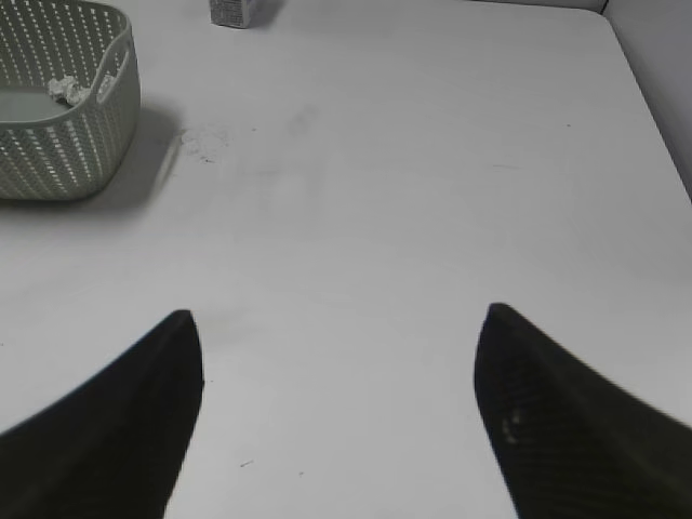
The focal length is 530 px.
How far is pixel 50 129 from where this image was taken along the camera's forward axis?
324mm

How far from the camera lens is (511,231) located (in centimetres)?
39.5

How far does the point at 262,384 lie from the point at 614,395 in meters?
0.259

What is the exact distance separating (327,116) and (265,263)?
16.4cm

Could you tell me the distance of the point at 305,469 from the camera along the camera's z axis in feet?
0.949

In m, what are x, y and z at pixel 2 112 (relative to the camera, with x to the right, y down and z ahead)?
(-0.289, -0.106, 0.446)

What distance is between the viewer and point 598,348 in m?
0.339

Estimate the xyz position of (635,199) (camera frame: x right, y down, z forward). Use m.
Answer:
(0.224, -0.032, 0.418)

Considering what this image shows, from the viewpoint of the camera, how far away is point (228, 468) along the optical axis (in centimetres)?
28.8

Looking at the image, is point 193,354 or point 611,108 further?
point 611,108

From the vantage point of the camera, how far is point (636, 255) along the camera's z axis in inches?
15.16

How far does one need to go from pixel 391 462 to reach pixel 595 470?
0.239 meters

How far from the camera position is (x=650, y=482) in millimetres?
60

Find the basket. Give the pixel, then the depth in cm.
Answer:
(65, 118), 32.7 cm

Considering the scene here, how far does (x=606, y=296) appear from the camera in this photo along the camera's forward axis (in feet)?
1.192

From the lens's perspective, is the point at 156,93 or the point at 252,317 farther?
the point at 156,93

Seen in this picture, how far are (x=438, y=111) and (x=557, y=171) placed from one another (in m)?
0.115

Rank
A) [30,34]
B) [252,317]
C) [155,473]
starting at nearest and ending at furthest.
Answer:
[155,473], [252,317], [30,34]
